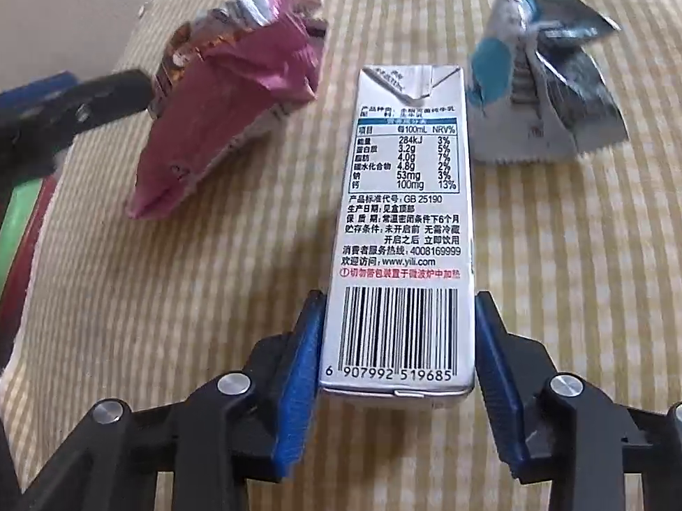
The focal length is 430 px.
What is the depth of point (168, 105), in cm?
19.8
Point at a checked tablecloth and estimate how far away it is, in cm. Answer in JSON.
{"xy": [676, 287], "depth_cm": 13.4}
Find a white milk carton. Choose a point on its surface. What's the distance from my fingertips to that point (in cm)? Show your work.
Where the fingertips would meet: at (401, 318), depth ≈ 12.9 cm
White milk carton: at (402, 218), depth ≈ 11.3 cm
Ahead = object depth - fingertip depth = 11.3 - 12.9 = -1.6 cm
Right of the fingertips ≈ 0.0 cm
Down from the fingertips ≈ -3.2 cm
Distance = √(ahead² + right² + down²) = √((-1.6)² + 0.0² + (-3.2)²) = 3.6 cm
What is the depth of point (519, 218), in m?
0.165
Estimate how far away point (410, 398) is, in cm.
9.7
